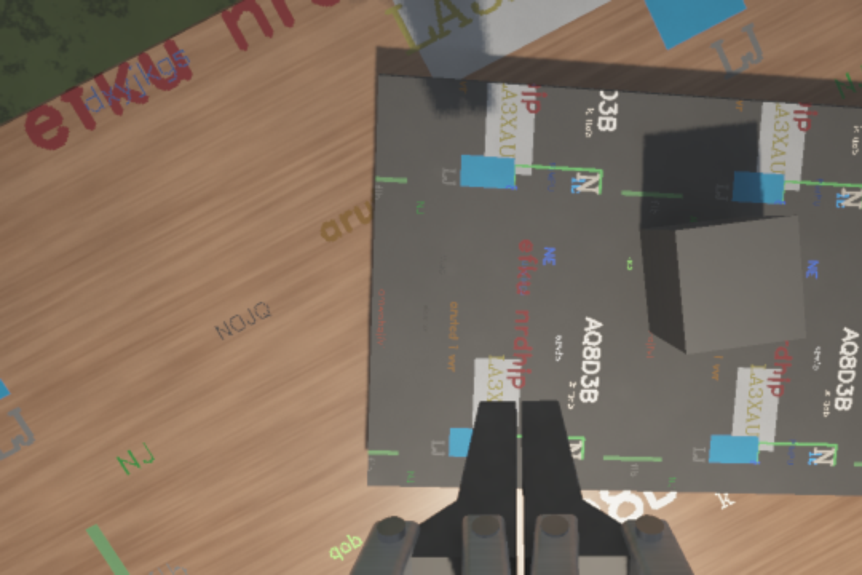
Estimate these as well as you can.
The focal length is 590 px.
**Question:** How far must I push the gripper forward so the fingertips line up with the book, in cm? Just the number.
**Answer:** 10.8

**Question:** is the book more right than the gripper fingers
Answer yes or no.
**Answer:** yes

**Question:** What move in the gripper's own frame would carry the fingertips to pixel 296,479, in cm? Just the number. Use signs: + is left and down and forward.
**Answer:** (9.8, 9.1, 9.8)

**Question:** find the forward offset of pixel 371,74 from the fingertips along the gripper's axis
Use cm. Just the number.
**Answer:** 13.9

**Question:** Tell me how far into the scene pixel 632,39 sits, measured from the camera. Use cm. Just the number.
**Answer:** 25.2

**Question:** Where is pixel 632,39 left-right relative to the gripper fingers, and how far, in cm? Just the number. Positive means left.
**Answer:** -4.9

**Question:** Do you need to move left to be aligned with pixel 371,74? Answer yes or no.
**Answer:** yes

